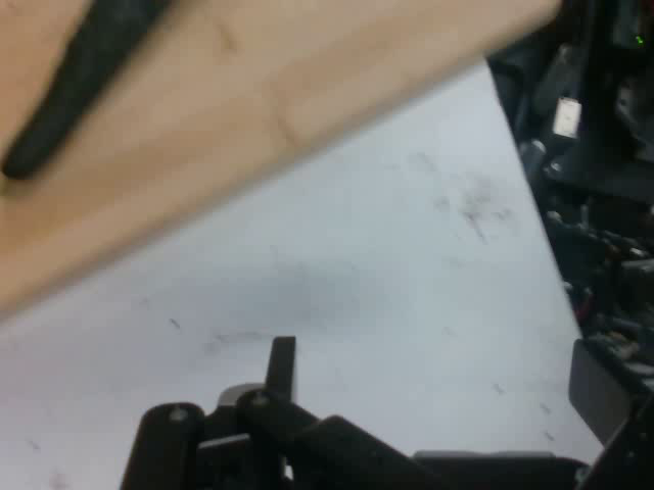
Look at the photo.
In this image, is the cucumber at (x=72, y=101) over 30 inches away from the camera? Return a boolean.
False

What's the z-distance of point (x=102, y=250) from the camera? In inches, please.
13.4 inches

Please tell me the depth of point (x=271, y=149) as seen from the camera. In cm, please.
35.1 centimeters

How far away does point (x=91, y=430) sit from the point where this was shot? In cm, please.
32.8 centimeters

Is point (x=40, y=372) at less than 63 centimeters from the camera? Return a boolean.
True

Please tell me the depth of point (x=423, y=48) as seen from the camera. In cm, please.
37.9 centimeters

